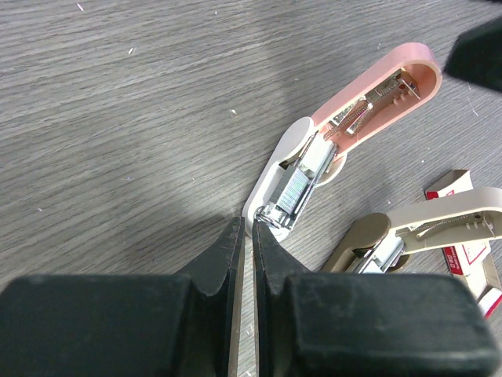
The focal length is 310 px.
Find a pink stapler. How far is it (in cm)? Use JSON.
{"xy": [309, 156], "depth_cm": 15.2}
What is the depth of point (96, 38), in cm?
13.0
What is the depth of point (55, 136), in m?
0.12
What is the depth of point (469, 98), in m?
0.24
